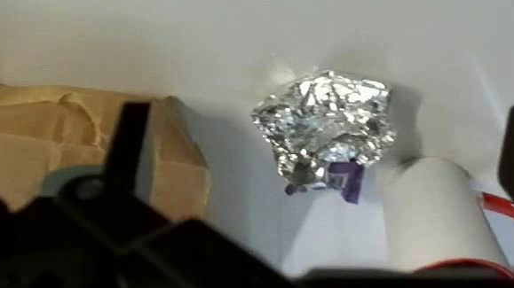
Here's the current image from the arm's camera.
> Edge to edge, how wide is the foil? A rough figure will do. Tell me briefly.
The span of the foil from edge to edge is 103mm.
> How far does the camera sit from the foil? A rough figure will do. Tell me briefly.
From the viewpoint of this photo, the foil is 487mm away.
